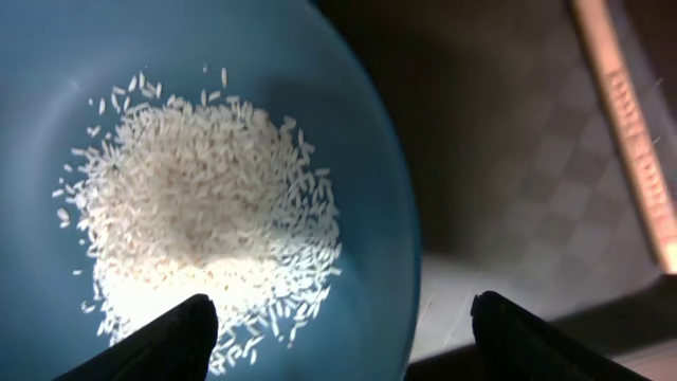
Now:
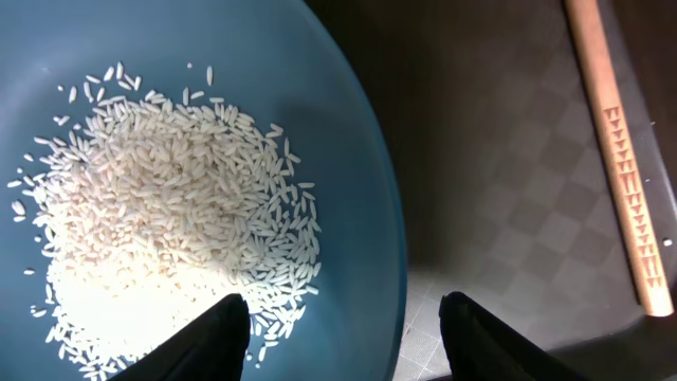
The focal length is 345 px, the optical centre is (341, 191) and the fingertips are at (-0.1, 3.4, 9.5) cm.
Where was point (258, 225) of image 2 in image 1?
[280, 214]
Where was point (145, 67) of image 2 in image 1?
[164, 73]
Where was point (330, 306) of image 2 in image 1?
[353, 285]
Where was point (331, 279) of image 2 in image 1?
[354, 259]
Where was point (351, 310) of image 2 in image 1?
[374, 288]
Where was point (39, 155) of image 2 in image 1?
[77, 164]
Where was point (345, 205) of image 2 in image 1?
[359, 187]
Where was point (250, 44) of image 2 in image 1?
[259, 43]
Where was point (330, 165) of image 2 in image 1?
[343, 150]
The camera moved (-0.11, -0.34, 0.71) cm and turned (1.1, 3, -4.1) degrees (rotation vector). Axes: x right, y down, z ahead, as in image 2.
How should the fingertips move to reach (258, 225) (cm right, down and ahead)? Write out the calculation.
Same point in image 1: (280, 214)
Lens distortion: small
Corrected for the turn = (280, 214) rotated by (-1.1, -3, 4.1) degrees = (259, 216)
Parallax in y = 216 - 225 = -9 px, too small to triangulate
Estimated depth ≈ 13.3 cm
Right of the camera = (x - centre x) * depth / focal length = (258 - 341) * 13.3 / 345 = -3.2 cm
Down from the camera = (y - centre y) * depth / focal length = (225 - 191) * 13.3 / 345 = 1.3 cm
From the fingertips = (right, down, depth) - fingertips = (-3.2, 1.3, 13.3) - (-0.1, 3.4, 9.5) = (-3.1, -2.1, 3.8) cm
Between the fingers? no
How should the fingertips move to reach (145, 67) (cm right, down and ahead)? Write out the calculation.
Same point in image 1: (164, 73)
Lens distortion: small
Corrected for the turn = (164, 73) rotated by (-1.1, -3, 4.1) degrees = (151, 64)
Parallax in x = 151 - 145 = 6 px, too small to triangulate
Estimated depth ≈ 13.4 cm
Right of the camera = (x - centre x) * depth / focal length = (145 - 341) * 13.4 / 345 = -7.6 cm
Down from the camera = (y - centre y) * depth / focal length = (67 - 191) * 13.4 / 345 = -4.8 cm
From the fingertips = (right, down, depth) - fingertips = (-7.6, -4.8, 13.4) - (-0.1, 3.4, 9.5) = (-7.5, -8.2, 3.9) cm
Between the fingers? no
